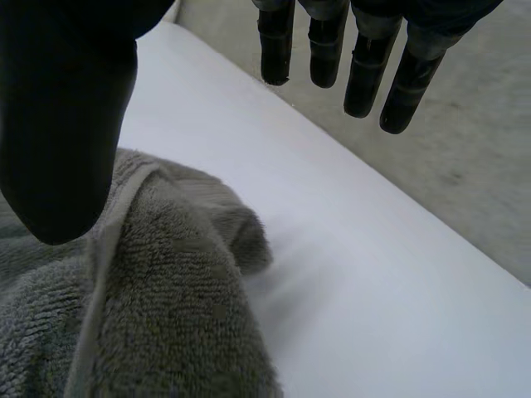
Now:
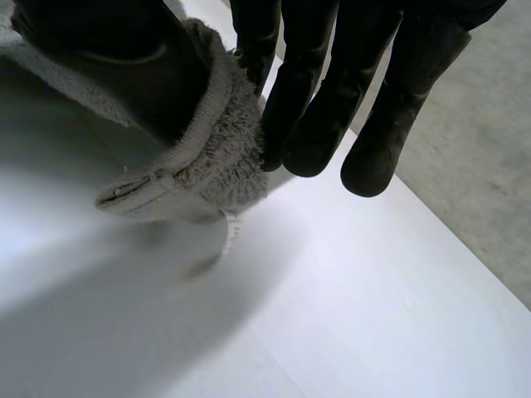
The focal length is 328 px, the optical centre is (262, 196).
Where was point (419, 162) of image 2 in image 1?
[488, 221]
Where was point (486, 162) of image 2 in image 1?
out of view
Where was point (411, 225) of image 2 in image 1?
[490, 307]
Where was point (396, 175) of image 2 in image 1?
[462, 237]
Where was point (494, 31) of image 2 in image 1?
out of view
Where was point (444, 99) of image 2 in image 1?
[507, 150]
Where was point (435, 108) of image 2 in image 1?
[497, 160]
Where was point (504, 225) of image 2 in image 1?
out of view
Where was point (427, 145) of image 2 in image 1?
[495, 202]
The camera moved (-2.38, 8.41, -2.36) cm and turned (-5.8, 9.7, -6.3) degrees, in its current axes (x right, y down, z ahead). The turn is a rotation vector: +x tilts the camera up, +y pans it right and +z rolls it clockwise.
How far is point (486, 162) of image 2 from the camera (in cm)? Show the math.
Same point in image 1: out of view, so can't triangulate
Estimated depth ~ 56.4 cm
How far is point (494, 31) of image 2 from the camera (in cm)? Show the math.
Same point in image 1: out of view, so can't triangulate
Estimated depth ~ 51.7 cm
